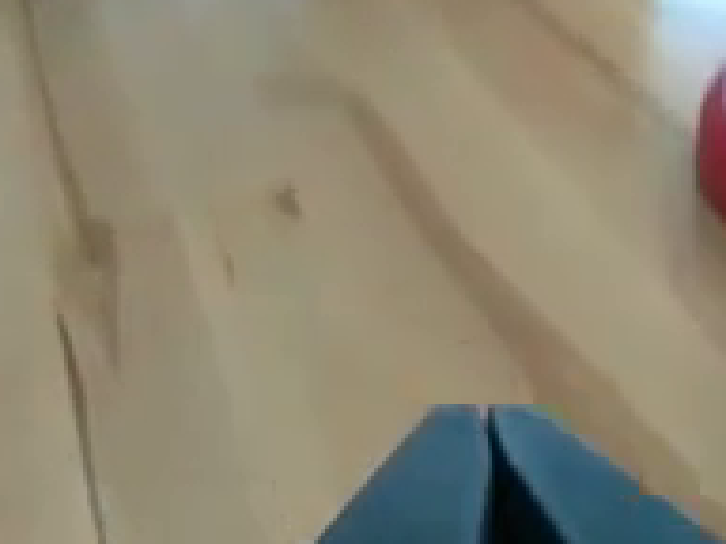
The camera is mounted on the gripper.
nearer item, the spot at [103, 496] vs the spot at [686, 168]: spot at [103, 496]
the spot at [697, 421] depth from viewpoint (inches): 12.6
the spot at [591, 345] distance from lens (inches): 13.7
camera range to the spot at [138, 88] (inches): 20.3
the spot at [652, 511] depth (from camera) (inches): 3.2
the spot at [138, 88] ↔ the spot at [561, 474] distance (inches): 17.6
distance between the spot at [686, 168] and the spot at [103, 496] (inches): 8.8
range the spot at [652, 511] to the spot at [697, 421] (inches): 9.8
